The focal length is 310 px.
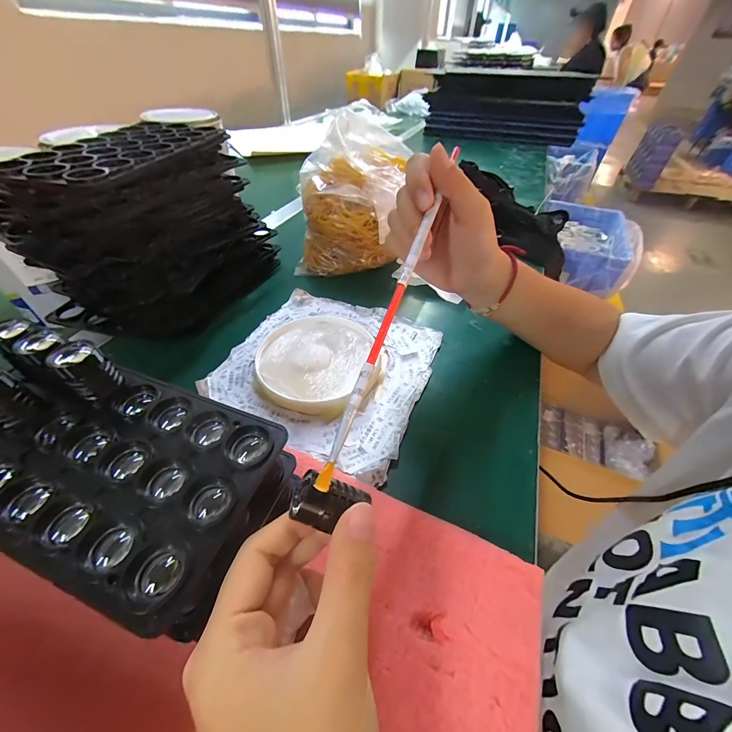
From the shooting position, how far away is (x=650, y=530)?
0.251m

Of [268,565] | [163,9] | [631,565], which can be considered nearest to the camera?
[268,565]

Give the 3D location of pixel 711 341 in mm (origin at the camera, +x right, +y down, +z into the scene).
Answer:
(276, -20, 251)

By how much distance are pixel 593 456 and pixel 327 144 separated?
897 mm

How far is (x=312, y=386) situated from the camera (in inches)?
11.39

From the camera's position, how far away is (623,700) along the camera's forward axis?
0.188 metres

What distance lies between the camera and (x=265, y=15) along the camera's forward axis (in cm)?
101.7

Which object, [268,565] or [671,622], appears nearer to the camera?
[268,565]

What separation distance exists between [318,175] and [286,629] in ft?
1.419

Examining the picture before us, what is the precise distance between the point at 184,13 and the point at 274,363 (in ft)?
7.082

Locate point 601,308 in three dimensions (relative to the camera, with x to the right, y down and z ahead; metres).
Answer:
(0.254, -0.062, 0.339)

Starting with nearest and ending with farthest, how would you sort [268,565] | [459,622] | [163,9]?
[268,565], [459,622], [163,9]

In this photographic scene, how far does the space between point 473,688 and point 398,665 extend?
3.9cm

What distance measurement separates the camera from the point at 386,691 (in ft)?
0.519

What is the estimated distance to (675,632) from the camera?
186 millimetres

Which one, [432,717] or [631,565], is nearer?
[432,717]

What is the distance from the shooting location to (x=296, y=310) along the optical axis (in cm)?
38.4

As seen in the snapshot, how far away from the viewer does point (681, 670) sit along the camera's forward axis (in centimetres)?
18.1

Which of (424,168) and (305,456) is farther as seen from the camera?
(305,456)

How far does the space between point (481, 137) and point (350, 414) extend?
1.262m

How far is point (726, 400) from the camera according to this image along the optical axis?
0.238 m

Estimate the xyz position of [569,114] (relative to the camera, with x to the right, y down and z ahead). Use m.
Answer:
(0.654, -0.805, 1.004)

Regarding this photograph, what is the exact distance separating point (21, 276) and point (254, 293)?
22.2 centimetres
